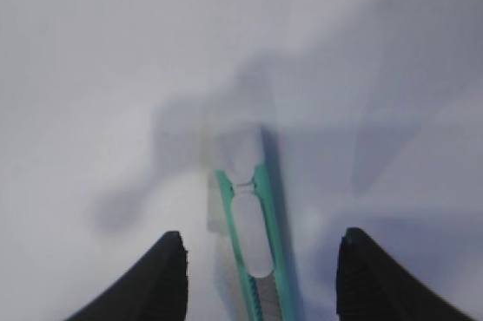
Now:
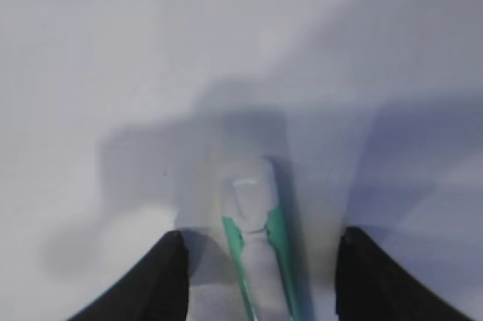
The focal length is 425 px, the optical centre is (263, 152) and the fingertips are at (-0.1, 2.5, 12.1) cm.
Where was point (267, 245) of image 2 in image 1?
[254, 197]
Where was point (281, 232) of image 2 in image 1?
[266, 186]
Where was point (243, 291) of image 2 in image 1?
[234, 241]
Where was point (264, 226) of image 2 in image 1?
[251, 179]
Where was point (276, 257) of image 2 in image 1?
[261, 207]
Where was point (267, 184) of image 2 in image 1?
[254, 141]
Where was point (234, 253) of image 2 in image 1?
[226, 204]
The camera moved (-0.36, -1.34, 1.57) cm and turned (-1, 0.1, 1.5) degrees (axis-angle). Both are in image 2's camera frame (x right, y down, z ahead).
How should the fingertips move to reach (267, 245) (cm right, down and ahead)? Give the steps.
Same point in image 1: (254, 197)
Lens distortion: small
Corrected for the turn = (254, 197) rotated by (1, -0.1, -1.5) degrees = (254, 190)
Shift in y = 190 - 245 = -55 px
Pixels from centre = 190 - 152 = 38 px
Depth = (focal length * move down - pixels from centre * move ahead) / shift = (425 * (-1.34) - 38 * 1.57) / (-55) = (-569.5 - 59.66) / (-55) = -629.16 / (-55) = 11.4 cm
Right of the camera = (x - centre x) * depth / focal length = (267 - 263) * 11.4 / 425 = 0.1 cm
Down from the camera = (y - centre y) * depth / focal length = (245 - 152) * 11.4 / 425 = 2.5 cm
From the fingertips = (right, down, depth) - fingertips = (0.1, 2.5, 11.4) - (-0.1, 2.5, 12.1) = (0.2, 0.0, -0.7) cm
Between the fingers? yes
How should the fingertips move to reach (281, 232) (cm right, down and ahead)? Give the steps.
Same point in image 1: (266, 186)
Lens distortion: small
Corrected for the turn = (266, 186) rotated by (1, -0.1, -1.5) degrees = (266, 178)
Shift in y = 178 - 232 = -54 px
Pixels from centre = 178 - 152 = 26 px
Depth = (focal length * move down - pixels from centre * move ahead) / shift = (425 * (-1.34) - 26 * 1.57) / (-54) = (-569.5 - 40.82) / (-54) = -610.32 / (-54) = 11.3 cm
Right of the camera = (x - centre x) * depth / focal length = (281 - 263) * 11.3 / 425 = 0.5 cm
Down from the camera = (y - centre y) * depth / focal length = (232 - 152) * 11.3 / 425 = 2.1 cm
From the fingertips = (right, down, depth) - fingertips = (0.5, 2.1, 11.3) - (-0.1, 2.5, 12.1) = (0.6, -0.4, -0.8) cm
Between the fingers? yes
